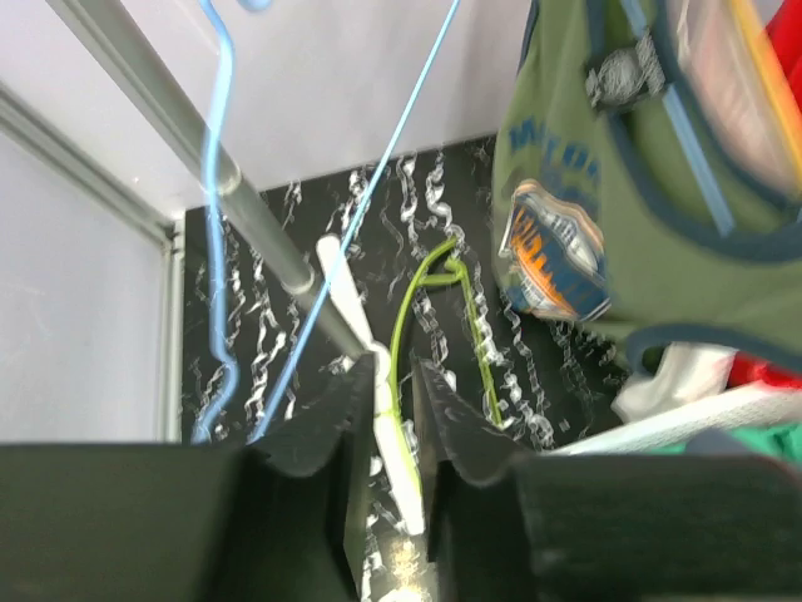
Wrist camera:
so where's the black label relative to the camera? x, y, z please, in inches, axes x forward, y right, z down. (11.2, 5.2, -5.3)
